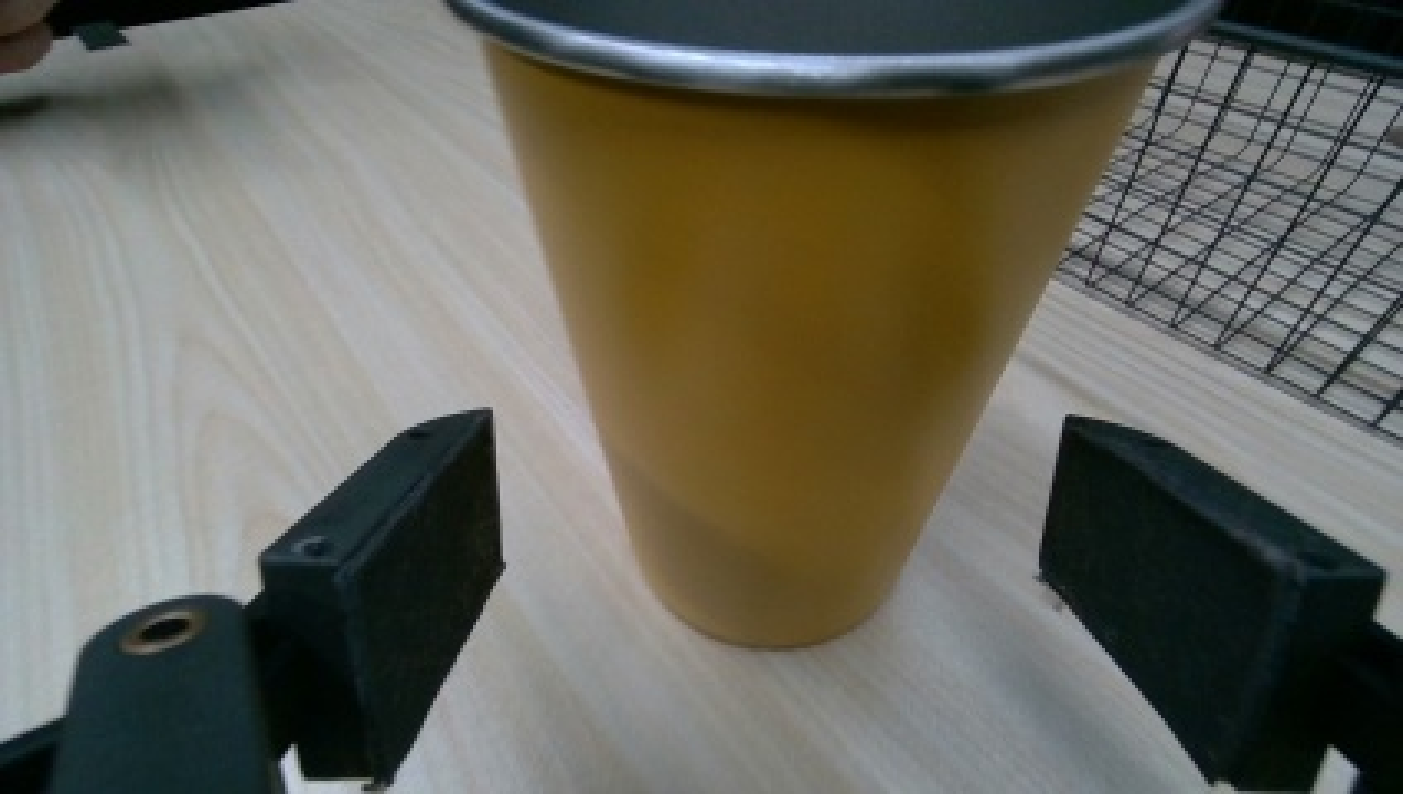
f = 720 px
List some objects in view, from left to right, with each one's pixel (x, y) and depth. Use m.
yellow metal cup: [792, 289], 0.073 m
black wire basket: [1249, 206], 0.260 m

